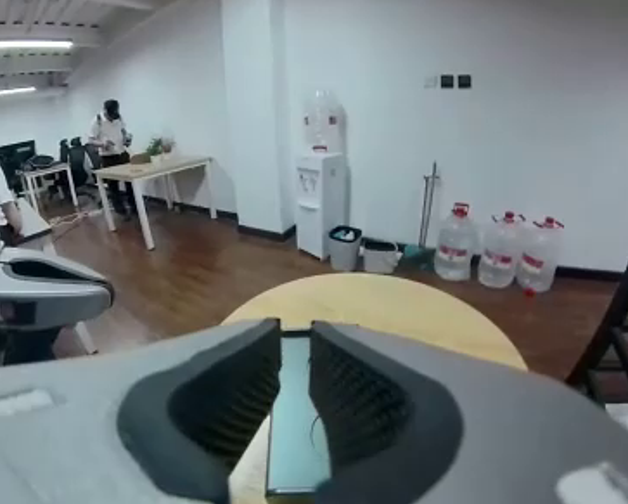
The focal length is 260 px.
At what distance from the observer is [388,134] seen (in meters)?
1.60

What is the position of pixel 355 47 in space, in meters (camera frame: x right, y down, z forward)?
(0.304, -1.321, 1.409)

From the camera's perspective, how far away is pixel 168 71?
7.025 ft

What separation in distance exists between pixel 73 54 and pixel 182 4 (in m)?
3.48

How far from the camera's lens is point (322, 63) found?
1539 mm

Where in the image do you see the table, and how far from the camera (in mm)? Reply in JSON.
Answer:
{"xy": [428, 310], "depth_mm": 488}

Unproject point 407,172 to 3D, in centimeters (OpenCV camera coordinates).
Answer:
(62.9, -51.2, 166.0)

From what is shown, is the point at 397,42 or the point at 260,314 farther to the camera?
the point at 397,42

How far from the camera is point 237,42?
1.55 meters

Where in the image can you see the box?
(300,442)

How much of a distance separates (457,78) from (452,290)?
4.213 feet

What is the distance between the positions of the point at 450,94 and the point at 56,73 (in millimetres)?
6662

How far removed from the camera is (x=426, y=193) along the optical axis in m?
1.66

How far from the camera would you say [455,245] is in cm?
156.0

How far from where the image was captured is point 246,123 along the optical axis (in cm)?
183.4

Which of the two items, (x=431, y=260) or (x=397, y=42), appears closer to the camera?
(x=397, y=42)

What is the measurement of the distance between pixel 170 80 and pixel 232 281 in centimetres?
226.5

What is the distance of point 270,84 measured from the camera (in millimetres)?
1611

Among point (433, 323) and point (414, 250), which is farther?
point (414, 250)
